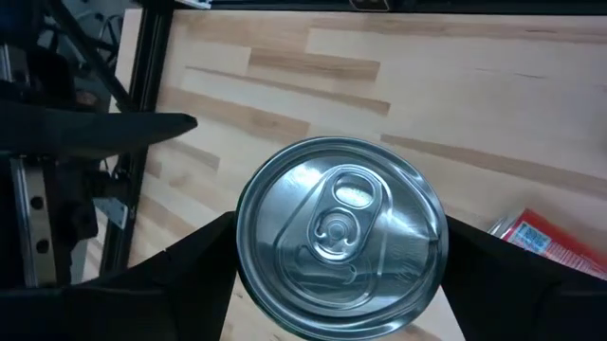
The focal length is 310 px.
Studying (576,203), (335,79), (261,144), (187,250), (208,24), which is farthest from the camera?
(208,24)

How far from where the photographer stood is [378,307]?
8.1cm

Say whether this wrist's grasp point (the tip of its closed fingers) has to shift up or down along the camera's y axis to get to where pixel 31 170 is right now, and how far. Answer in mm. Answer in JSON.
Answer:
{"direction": "up", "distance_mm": 20}

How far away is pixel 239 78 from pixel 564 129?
0.427 m

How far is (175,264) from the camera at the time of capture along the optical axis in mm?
67

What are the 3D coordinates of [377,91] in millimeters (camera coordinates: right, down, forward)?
(85, -96, 363)

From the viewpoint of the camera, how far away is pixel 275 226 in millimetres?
86

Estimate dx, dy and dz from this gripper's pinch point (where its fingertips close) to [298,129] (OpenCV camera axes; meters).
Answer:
(-0.021, -0.080, 0.320)

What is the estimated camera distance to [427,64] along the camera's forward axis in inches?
13.01

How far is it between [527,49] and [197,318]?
0.342 m

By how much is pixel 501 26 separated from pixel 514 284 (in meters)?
0.314

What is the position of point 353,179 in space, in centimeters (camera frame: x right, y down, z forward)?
(1.3, 0.2, 8.7)

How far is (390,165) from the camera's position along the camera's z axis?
8.6 cm

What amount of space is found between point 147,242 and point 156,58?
0.381 metres

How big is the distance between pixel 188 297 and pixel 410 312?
0.183 ft

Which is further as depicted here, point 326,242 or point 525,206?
point 525,206

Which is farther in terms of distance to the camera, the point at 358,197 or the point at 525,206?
the point at 525,206

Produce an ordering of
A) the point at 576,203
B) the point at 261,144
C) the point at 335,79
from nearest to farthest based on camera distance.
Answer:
the point at 576,203 → the point at 335,79 → the point at 261,144

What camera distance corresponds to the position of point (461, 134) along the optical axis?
30.8 centimetres

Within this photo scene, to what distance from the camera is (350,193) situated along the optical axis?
86mm

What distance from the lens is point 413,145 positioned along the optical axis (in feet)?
1.104

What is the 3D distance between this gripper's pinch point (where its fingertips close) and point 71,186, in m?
0.138

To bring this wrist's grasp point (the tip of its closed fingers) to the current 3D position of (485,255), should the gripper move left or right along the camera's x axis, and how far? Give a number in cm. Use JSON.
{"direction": "right", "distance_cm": 3.4}

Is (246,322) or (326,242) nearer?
(326,242)

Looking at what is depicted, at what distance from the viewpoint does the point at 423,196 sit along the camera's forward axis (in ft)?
0.279

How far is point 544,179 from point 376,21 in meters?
0.247

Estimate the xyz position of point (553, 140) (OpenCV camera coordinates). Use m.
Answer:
(0.216, -0.028, 0.266)
